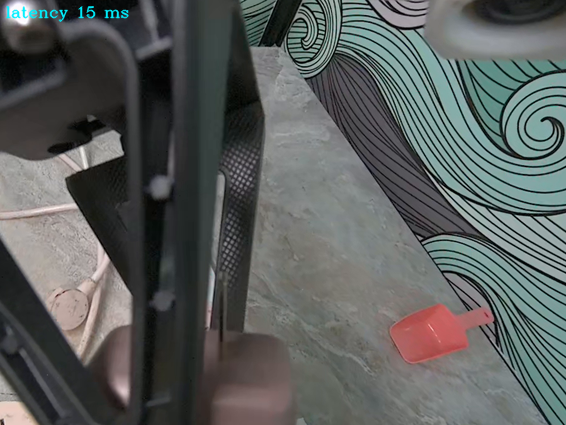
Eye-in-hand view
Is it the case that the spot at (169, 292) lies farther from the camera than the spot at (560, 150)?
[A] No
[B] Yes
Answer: A
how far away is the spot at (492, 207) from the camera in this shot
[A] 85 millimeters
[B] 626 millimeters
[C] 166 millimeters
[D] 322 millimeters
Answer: B
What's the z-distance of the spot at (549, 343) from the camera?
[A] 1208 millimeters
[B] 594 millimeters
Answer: B
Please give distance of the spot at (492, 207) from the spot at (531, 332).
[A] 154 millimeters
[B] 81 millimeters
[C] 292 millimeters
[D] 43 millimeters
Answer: A
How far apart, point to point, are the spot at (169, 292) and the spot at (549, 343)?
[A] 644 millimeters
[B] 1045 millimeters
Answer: A
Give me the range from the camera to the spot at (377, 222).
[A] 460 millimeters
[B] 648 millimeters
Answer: B
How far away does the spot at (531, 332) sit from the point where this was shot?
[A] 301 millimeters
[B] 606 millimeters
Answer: B
